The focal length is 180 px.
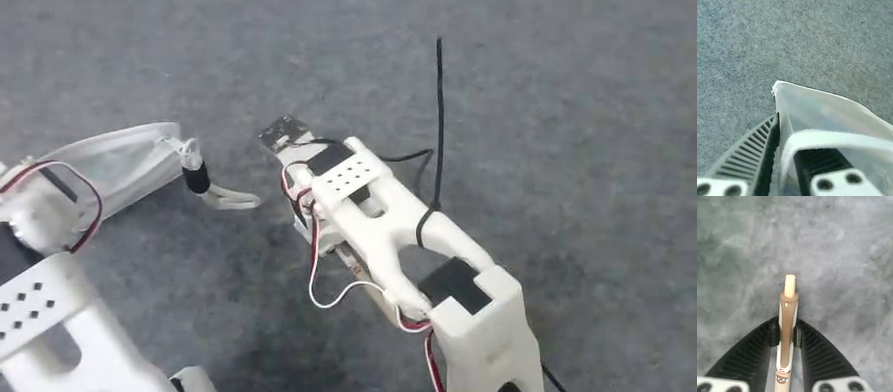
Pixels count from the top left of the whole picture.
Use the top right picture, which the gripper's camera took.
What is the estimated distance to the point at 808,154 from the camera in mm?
97

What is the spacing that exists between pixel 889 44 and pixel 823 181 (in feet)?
0.983

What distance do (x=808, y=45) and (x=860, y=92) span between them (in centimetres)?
10.9

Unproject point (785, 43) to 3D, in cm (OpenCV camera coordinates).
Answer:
(-1.5, -8.5, 28.6)

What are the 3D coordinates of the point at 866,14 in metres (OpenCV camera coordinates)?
(0.122, -0.140, 0.310)

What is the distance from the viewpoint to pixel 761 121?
0.260 meters

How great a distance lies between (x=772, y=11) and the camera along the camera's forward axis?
0.293 metres

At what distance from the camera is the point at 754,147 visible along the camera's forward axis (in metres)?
0.100

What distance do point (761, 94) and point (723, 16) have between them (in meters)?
0.133

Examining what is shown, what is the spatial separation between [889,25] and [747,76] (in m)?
0.251

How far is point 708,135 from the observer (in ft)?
0.817

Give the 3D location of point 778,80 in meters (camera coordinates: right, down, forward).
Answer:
(-0.024, -0.026, 0.274)

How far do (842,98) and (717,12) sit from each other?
0.229 metres

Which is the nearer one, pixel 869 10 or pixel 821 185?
pixel 821 185

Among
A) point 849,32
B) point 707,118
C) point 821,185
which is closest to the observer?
point 821,185

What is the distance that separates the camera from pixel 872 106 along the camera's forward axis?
284 millimetres

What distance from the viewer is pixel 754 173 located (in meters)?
0.083

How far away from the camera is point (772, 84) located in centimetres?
27.2

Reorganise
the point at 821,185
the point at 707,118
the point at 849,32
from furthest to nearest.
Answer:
the point at 849,32, the point at 707,118, the point at 821,185

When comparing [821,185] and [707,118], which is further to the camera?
[707,118]

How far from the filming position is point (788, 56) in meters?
0.283

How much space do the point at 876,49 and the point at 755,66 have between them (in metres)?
0.196
